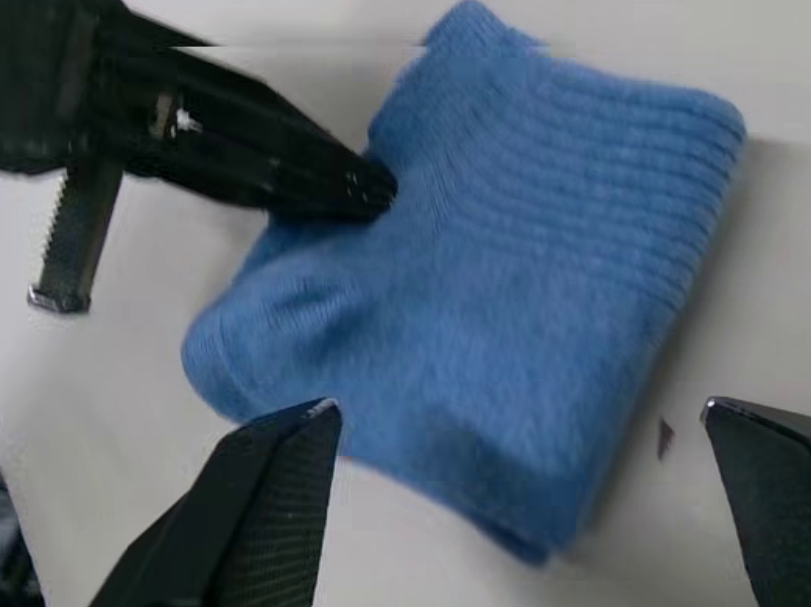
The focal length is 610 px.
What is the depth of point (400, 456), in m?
0.126
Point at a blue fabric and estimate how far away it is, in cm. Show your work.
Pixel: (484, 326)
Opposite edges: (368, 463), (562, 60)
Apparent size = √((562 − 368)² + (463 − 60)²) = 447 px
Physical size ≈ 9.6 cm
Distance from the camera = focal length × physical size / apparent size = 610 × 9.6 / 447 = 13.1 cm
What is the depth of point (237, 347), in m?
0.152
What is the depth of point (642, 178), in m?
0.110
